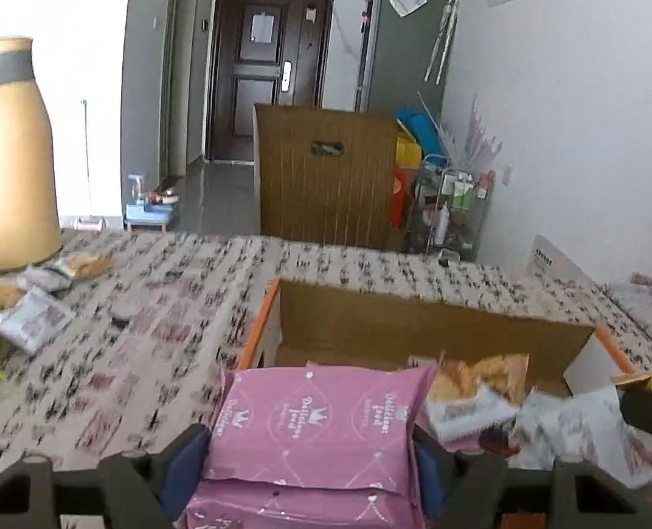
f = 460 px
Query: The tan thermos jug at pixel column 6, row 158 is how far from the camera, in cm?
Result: 45.3 cm
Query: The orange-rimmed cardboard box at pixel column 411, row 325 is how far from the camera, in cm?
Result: 41.4 cm
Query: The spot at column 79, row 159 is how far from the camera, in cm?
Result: 247.9 cm
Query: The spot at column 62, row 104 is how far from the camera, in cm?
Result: 232.6 cm
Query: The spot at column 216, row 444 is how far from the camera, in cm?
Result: 12.6 cm
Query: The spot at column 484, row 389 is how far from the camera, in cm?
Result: 29.6 cm
